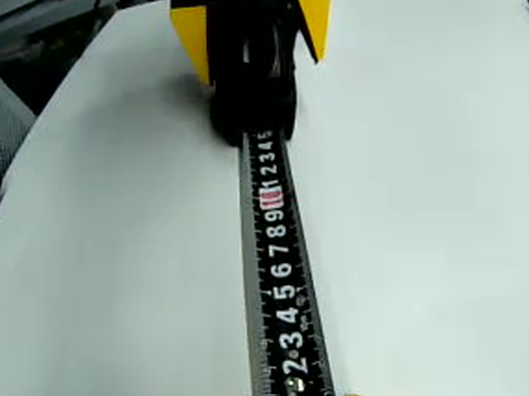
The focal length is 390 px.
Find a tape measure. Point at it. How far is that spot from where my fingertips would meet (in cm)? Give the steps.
Where the fingertips would meet: pixel (313, 387), depth ≈ 12.5 cm
Tape measure: pixel (288, 354), depth ≈ 12.9 cm
Ahead = object depth - fingertip depth = 12.9 - 12.5 = 0.4 cm
Right of the fingertips ≈ -0.9 cm
Down from the fingertips ≈ -1.1 cm
Total distance = sqrt(ahead^2 + right^2 + down^2) = sqrt(0.4^2 + (-0.9)^2 + (-1.1)^2) = 1.5 cm
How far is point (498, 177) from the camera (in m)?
0.200
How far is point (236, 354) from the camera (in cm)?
14.3
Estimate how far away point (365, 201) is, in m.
0.193
